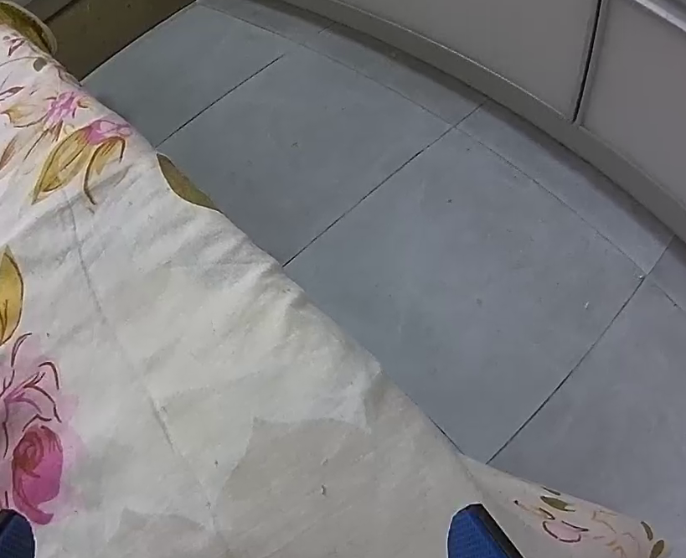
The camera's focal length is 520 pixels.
**Question:** Give me the range from the camera to the point at (x=80, y=555). Round it. Tell me briefly.
**Answer:** That's 15 cm.

**Question:** Find the distance between the point at (x=454, y=176) and the camera. Round it. Tell me briefly.
**Answer:** It's 61 cm away.

**Question:** Are the camera and the point at (x=556, y=209) separated by more than 40 cm?
**Answer:** yes

**Question:** How far away does the point at (x=158, y=479) sit from the point where this was shot? Round it. Tell me briefly.
**Answer:** Depth: 16 cm.

**Question:** Can you see whether the point at (x=490, y=281) or the point at (x=582, y=418) is farther from the camera? Tell me briefly.
**Answer:** Probably the point at (x=490, y=281).

**Question:** Give me the depth of the point at (x=337, y=18). Round it. Tell me briefly.
**Answer:** Somewhere near 73 cm.

